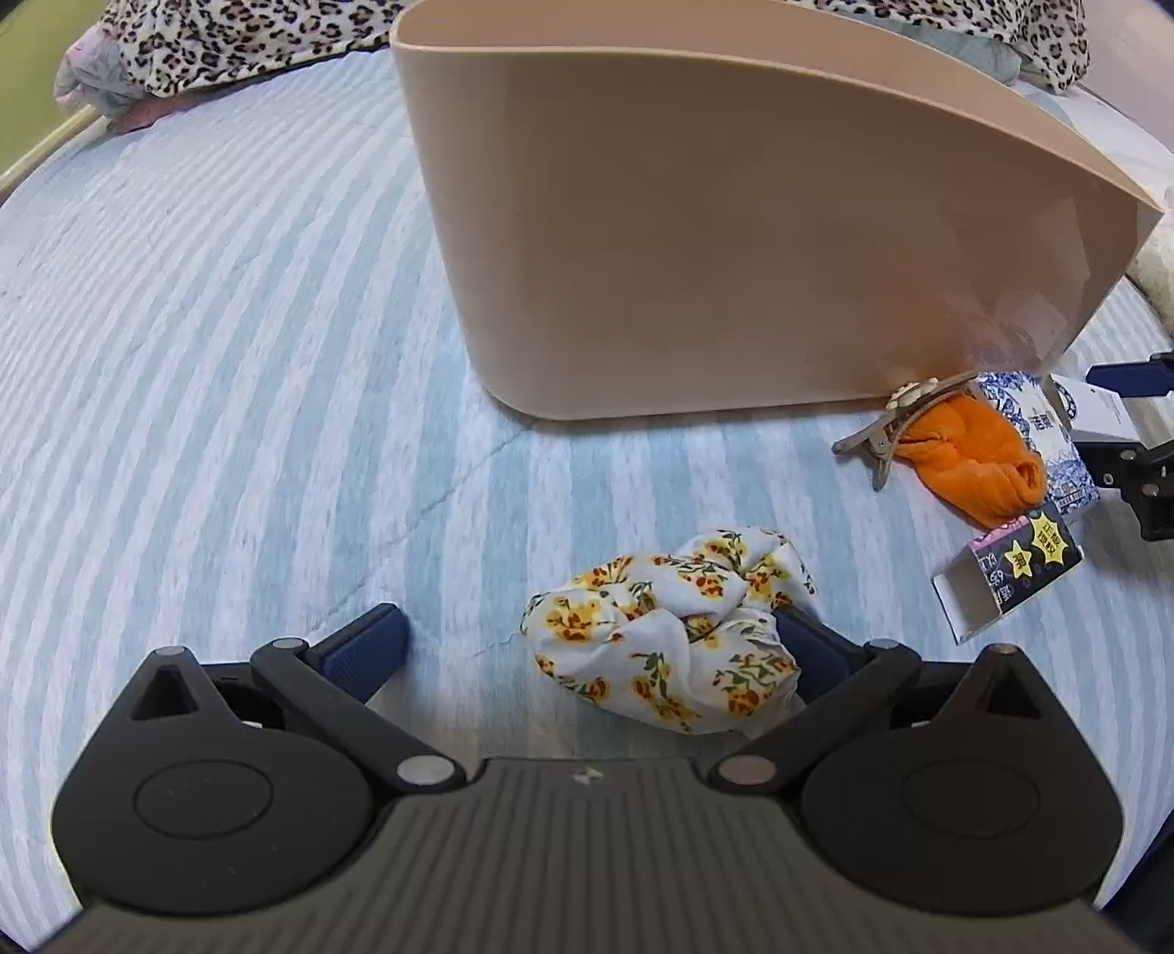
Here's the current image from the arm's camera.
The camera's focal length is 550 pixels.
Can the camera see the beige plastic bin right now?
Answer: Yes.
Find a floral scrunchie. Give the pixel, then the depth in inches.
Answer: <676, 639>, 4.3 in
